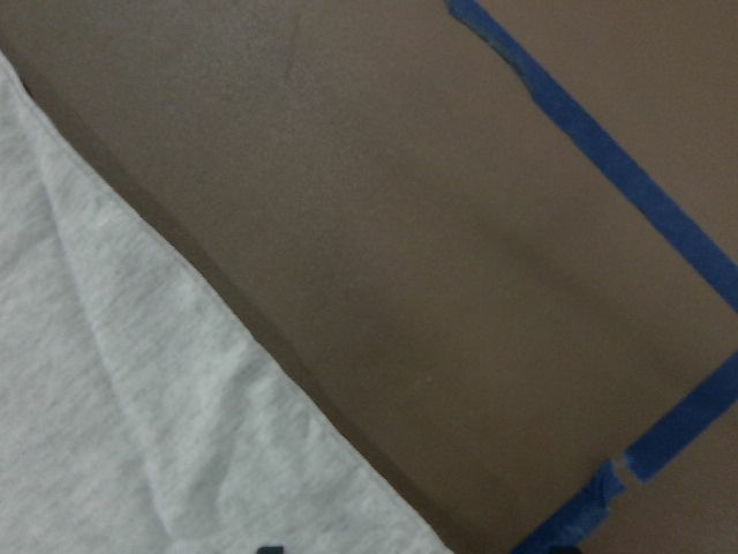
The camera sees the spot at pixel (589, 126) at a depth of 0.170m.
The distance between the lens and the spot at pixel (346, 479) is 0.157m.
Along the camera's viewing axis, the spot at pixel (396, 365) is 0.162m out.
The depth of the spot at pixel (52, 127) is 0.179m.
The depth of the spot at pixel (384, 203) is 0.170m.
The distance between the camera and the spot at pixel (483, 100) comes out to 0.173m.
